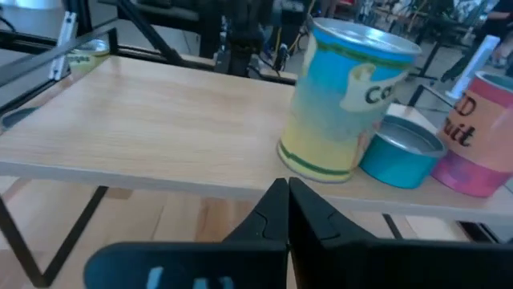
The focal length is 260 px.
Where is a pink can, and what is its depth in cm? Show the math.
Location: (474, 168)
Opposite edges: (469, 193), (488, 73)
Size in pixels = sqrt((488 - 469)**2 + (193 - 73)**2) = 121 px
True size ~ 10.2 cm
Distance from the camera = focal length * true size / size in pixels = 260 * 10.2 / 121 = 21.9 cm
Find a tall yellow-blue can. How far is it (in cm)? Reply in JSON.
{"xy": [358, 57], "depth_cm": 15.0}
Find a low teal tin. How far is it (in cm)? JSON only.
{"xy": [406, 149], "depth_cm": 18.8}
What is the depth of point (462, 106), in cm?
21.1
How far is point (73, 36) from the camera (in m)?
0.566
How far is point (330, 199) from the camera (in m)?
0.185
